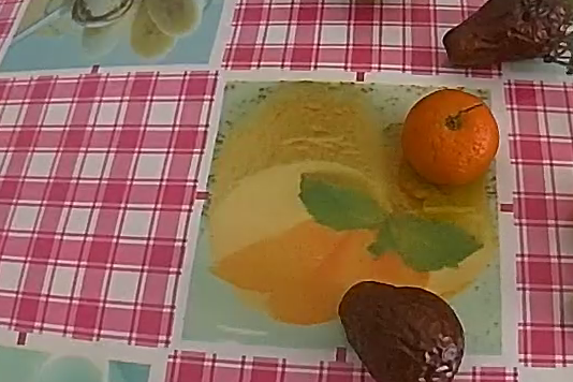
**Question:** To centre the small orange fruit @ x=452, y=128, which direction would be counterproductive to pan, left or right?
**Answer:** left

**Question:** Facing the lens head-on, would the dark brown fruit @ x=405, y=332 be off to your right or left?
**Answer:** left

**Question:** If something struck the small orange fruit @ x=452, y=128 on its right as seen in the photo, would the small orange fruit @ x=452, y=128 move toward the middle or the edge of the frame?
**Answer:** the middle

